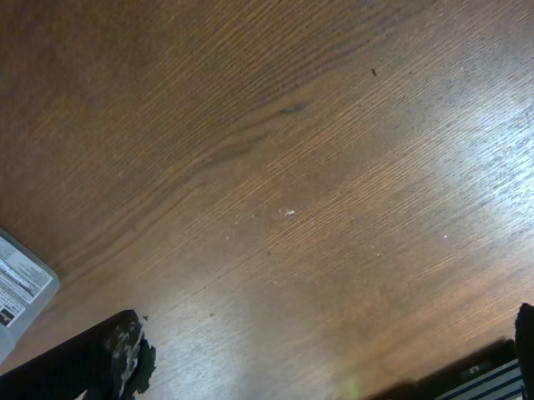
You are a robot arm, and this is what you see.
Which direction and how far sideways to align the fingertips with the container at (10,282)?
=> Estimate: 228 mm to the left.
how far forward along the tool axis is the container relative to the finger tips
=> I'd say 143 mm.
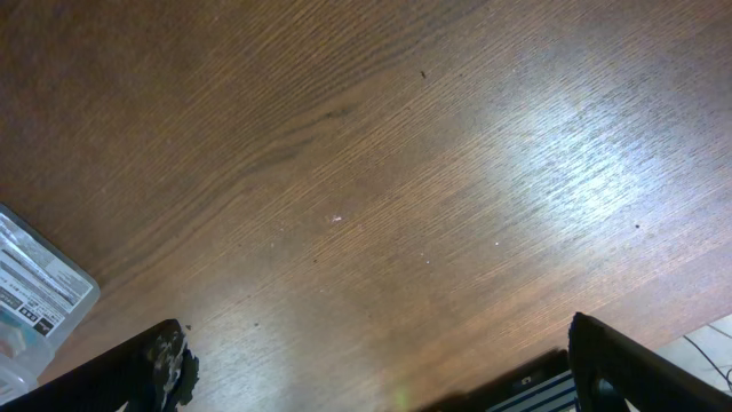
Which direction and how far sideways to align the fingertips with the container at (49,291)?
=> Estimate: 228 mm to the left.
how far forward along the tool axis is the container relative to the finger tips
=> I'd say 143 mm.
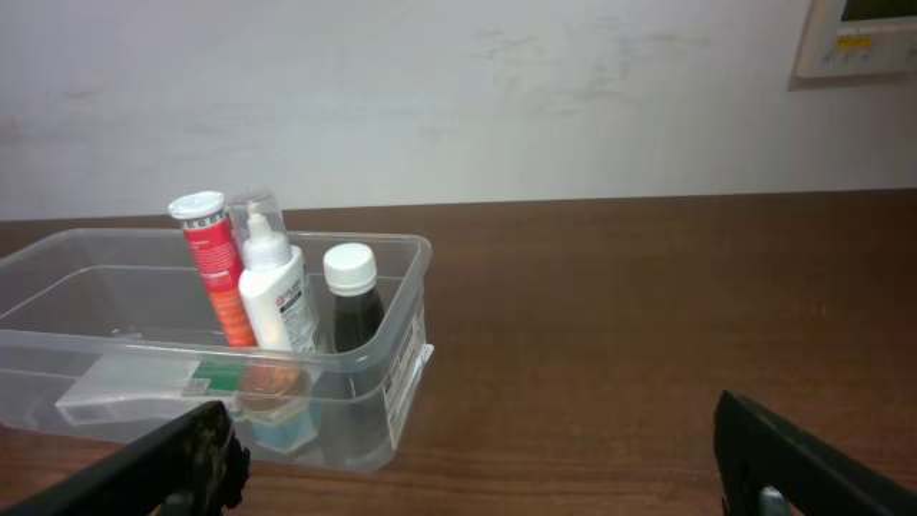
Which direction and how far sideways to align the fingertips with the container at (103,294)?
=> Estimate: 309 mm to the left.
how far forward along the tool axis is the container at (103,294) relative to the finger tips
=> I'd say 279 mm.
